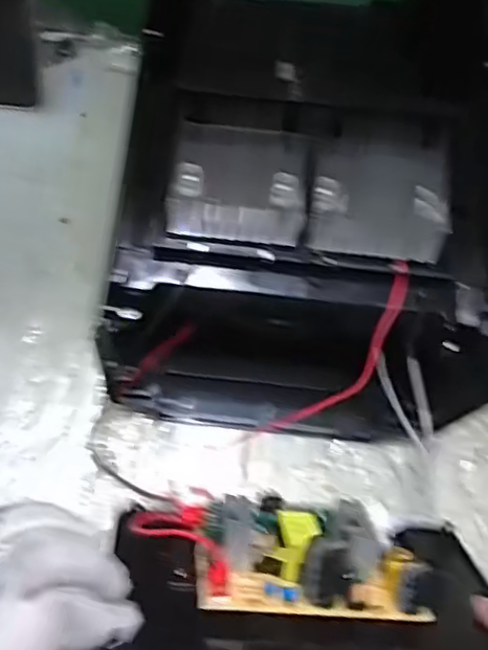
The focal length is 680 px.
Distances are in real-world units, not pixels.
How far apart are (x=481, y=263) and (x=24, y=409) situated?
0.909ft

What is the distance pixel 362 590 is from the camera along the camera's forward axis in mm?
312

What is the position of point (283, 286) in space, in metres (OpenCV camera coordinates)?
(0.020, -0.020, 0.363)

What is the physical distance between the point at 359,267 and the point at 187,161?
0.106 m

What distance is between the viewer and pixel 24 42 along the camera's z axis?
1.471 ft

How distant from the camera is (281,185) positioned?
363 millimetres

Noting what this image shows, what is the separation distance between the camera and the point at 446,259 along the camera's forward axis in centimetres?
36.5

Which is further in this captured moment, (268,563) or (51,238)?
(51,238)

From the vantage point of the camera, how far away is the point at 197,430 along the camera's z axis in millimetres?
420

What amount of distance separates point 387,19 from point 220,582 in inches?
17.67

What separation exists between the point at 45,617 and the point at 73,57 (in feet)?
1.371

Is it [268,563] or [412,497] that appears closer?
[268,563]

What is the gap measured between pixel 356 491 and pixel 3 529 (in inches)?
8.67

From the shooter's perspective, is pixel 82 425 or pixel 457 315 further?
pixel 82 425

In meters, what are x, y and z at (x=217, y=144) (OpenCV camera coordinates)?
(-0.015, -0.097, 0.366)

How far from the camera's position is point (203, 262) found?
0.359 meters

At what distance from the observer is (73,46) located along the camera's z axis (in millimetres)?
524

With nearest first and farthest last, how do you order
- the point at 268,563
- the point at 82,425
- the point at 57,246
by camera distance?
the point at 268,563, the point at 82,425, the point at 57,246

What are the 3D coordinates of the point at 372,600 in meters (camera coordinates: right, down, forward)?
(0.056, 0.122, 0.312)

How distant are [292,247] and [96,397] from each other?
0.513 ft

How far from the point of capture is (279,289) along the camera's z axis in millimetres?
362

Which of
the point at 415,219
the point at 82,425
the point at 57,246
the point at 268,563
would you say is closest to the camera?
the point at 268,563

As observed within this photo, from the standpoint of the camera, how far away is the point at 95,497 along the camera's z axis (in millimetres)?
395
